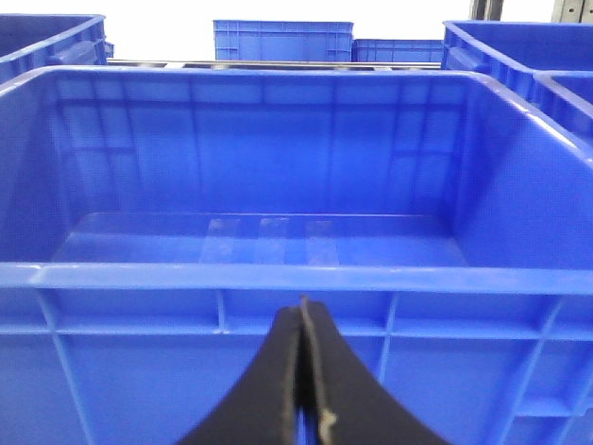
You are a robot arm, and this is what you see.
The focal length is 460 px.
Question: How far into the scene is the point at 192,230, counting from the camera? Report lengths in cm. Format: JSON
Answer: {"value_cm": 49.6}

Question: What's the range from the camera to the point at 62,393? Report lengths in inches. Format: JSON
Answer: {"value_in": 8.5}

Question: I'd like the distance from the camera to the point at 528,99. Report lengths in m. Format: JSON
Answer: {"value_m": 0.463}

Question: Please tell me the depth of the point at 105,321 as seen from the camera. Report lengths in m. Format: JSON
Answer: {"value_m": 0.191}

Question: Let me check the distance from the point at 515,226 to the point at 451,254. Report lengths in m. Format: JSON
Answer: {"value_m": 0.110}

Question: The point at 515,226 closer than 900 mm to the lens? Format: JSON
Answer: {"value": true}

